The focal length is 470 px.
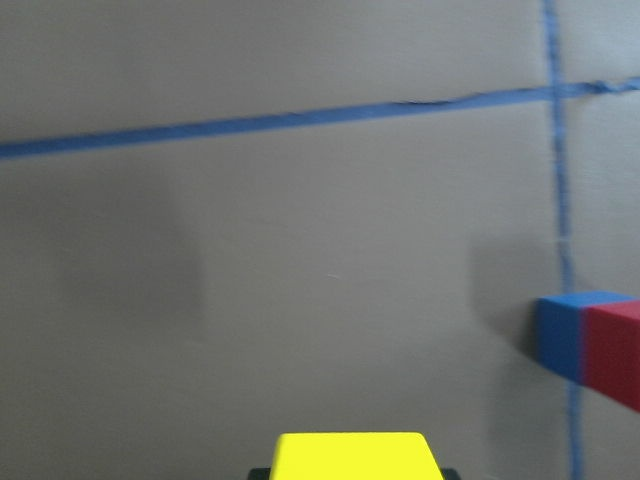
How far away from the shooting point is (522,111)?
307mm

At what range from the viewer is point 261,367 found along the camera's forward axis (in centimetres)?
29.1

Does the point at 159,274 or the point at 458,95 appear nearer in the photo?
the point at 159,274

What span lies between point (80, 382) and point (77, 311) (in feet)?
0.140

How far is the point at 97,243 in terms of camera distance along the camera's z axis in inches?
10.85

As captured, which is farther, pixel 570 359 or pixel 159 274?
pixel 570 359

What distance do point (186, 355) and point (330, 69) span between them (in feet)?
0.648

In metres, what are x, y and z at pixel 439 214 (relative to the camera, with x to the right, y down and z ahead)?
(0.077, -0.018, 0.303)

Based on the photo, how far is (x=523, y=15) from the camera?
30.5cm

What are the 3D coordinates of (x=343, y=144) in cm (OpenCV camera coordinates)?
(1.4, -6.2, 29.3)

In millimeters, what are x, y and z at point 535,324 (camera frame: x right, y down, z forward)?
(145, 55, 315)

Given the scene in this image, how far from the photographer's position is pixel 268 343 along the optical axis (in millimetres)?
291

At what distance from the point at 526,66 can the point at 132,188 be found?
10.36 inches

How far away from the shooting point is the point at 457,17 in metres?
0.299

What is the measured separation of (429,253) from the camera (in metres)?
0.303

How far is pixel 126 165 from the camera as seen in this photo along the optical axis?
0.906 feet

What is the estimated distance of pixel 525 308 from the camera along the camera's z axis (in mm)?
313

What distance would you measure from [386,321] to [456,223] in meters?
0.079

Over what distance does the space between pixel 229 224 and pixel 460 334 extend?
166 mm

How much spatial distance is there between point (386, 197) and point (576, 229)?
134 mm
